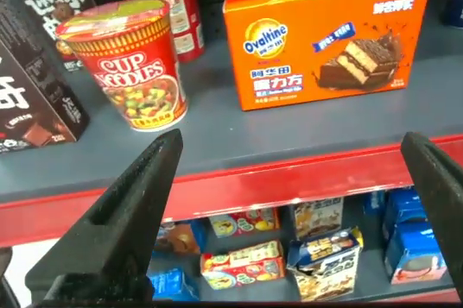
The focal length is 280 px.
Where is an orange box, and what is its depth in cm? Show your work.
Pixel: (326, 49)
Edges: (231, 54), (414, 54)
Size in pixels = 414 - 231 = 183 px
True size ≈ 19.8 cm
Depth = focal length · true size / size in pixels = 280 · 19.8 / 183 = 30.3 cm
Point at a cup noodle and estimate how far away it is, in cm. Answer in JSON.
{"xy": [127, 71], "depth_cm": 26.6}
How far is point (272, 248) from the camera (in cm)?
62.4
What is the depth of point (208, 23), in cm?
53.6
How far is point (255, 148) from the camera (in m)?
0.28
